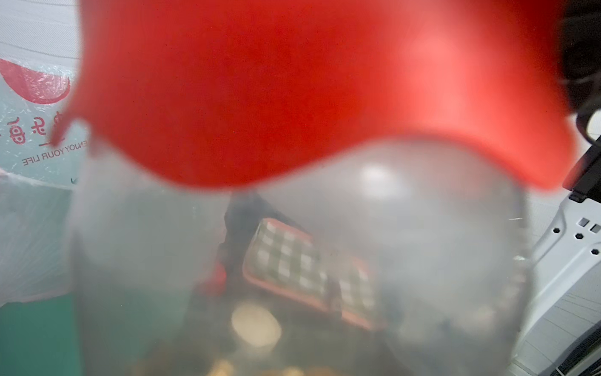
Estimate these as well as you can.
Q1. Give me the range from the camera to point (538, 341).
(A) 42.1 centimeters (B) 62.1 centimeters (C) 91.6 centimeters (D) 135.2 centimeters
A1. B

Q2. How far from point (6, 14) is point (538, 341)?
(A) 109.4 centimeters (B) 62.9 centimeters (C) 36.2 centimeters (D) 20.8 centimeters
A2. A

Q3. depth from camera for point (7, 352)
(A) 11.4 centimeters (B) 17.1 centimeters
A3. B

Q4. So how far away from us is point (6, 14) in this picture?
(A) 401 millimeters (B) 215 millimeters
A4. A

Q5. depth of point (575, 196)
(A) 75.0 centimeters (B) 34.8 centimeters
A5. B

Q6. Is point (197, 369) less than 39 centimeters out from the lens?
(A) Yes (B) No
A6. A

